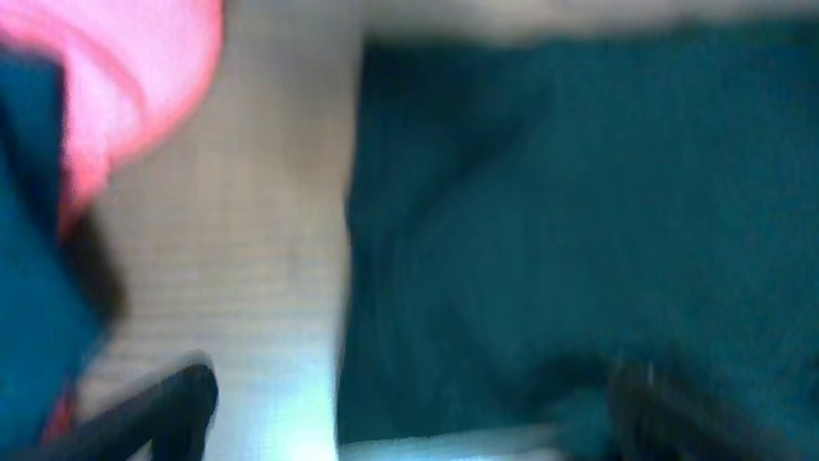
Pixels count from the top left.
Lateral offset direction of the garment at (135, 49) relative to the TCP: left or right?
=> left
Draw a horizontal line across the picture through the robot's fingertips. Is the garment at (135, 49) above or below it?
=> above
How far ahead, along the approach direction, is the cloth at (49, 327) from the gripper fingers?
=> about 98 millimetres
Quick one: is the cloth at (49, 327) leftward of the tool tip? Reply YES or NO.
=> YES
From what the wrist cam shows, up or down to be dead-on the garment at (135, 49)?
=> up
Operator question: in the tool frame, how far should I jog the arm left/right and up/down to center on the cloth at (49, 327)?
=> 188 millimetres left, 66 millimetres down
